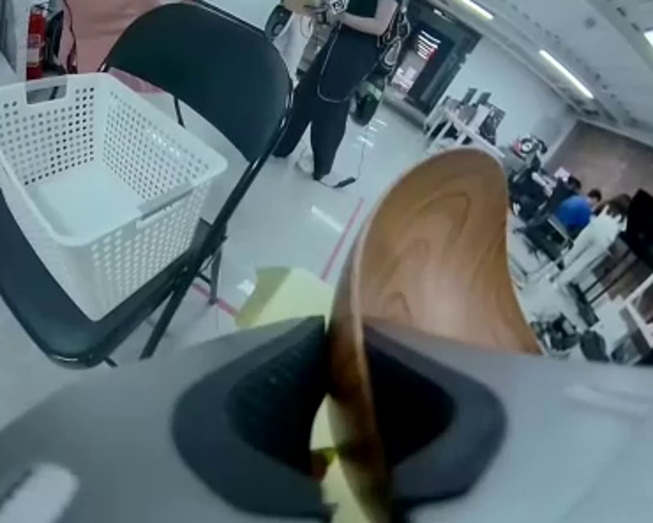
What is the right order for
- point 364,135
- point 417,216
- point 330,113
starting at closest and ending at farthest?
point 417,216
point 330,113
point 364,135

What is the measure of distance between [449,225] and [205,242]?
0.402 meters

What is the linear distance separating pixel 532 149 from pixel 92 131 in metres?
4.280

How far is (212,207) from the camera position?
1.146m

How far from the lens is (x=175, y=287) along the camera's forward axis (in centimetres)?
47.0

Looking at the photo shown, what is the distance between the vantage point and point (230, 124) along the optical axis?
400 millimetres

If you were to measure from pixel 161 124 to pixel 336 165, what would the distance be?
1765 millimetres

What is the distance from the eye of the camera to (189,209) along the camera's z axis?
1.208ft

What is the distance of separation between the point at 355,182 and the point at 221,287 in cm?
136.2

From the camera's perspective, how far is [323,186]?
67.30 inches

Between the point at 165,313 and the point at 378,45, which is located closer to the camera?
the point at 165,313

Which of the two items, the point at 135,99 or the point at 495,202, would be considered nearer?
the point at 495,202

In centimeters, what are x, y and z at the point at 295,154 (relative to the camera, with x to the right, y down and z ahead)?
(-23.0, -77.0, 181.9)

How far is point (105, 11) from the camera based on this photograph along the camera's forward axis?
494 millimetres

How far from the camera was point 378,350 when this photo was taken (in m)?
0.091

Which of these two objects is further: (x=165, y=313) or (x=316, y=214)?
(x=316, y=214)

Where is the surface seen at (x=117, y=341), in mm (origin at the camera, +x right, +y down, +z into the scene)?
(-320, 144, 365)

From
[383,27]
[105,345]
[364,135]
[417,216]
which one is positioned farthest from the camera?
[364,135]

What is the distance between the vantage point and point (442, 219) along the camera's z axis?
0.548 feet

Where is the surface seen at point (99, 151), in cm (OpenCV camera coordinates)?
(-49.6, -20.6, 43.7)

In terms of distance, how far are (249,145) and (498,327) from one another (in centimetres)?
41.4

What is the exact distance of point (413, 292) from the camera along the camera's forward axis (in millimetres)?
172

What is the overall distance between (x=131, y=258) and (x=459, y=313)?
0.371 metres
